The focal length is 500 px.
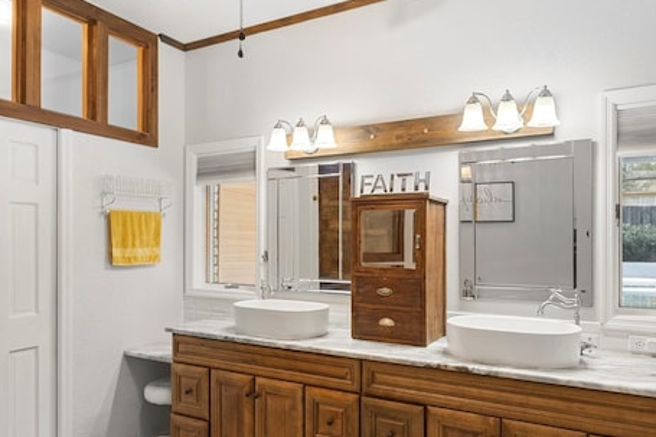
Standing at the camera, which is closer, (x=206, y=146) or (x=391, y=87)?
(x=391, y=87)

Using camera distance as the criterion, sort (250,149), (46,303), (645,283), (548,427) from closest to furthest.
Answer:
1. (548,427)
2. (645,283)
3. (46,303)
4. (250,149)

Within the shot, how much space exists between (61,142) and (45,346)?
115 centimetres

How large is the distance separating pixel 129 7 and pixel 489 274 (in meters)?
2.61

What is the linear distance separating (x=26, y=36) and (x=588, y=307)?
3.19 metres

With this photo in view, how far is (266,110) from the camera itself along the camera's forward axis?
334 cm

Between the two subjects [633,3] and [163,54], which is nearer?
[633,3]

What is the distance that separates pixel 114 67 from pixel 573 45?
2.73 m

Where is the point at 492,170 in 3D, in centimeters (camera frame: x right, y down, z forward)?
(84, -24, 258)

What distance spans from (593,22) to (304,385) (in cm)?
220

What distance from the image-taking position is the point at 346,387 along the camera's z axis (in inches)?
89.8

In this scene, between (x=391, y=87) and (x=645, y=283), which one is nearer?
(x=645, y=283)

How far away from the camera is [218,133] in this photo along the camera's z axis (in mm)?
3542

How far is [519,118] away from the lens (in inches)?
97.0

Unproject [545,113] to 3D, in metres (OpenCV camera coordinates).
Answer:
(1.03, -0.49, 2.39)

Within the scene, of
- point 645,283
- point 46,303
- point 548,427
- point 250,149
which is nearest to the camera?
point 548,427

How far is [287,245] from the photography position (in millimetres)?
3183

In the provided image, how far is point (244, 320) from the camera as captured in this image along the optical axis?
8.62 feet

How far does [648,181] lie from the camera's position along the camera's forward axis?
2.37 metres

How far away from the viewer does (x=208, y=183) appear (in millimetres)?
3565

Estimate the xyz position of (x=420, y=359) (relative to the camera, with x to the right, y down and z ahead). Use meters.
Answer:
(0.39, 0.60, 2.11)

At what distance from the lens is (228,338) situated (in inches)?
103

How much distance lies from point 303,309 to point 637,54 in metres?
1.98
